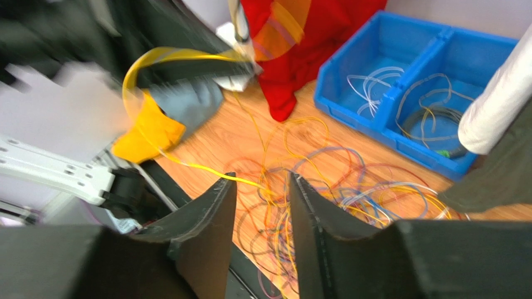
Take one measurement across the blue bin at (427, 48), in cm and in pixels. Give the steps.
Real size ≈ 25.7 cm
Opposite edges: (386, 145), (430, 23)
Apparent size = √((430 - 386)² + (145 - 23)²) = 130 px
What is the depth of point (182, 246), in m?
0.06
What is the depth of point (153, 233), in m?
0.07
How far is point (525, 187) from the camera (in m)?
0.35
